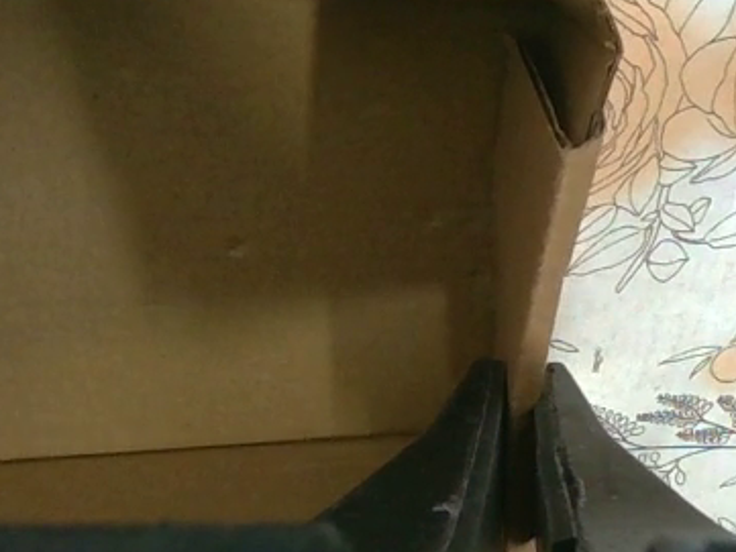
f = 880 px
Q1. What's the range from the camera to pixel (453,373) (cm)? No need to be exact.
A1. I'd estimate 18 centimeters.

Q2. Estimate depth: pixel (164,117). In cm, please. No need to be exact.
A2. Looks like 14 centimeters.

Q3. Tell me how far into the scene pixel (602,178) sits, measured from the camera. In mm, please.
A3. I'd say 162 millimeters.

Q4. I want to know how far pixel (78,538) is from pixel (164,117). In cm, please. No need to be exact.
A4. They're about 11 centimeters apart.

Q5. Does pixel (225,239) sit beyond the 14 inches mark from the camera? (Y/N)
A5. N

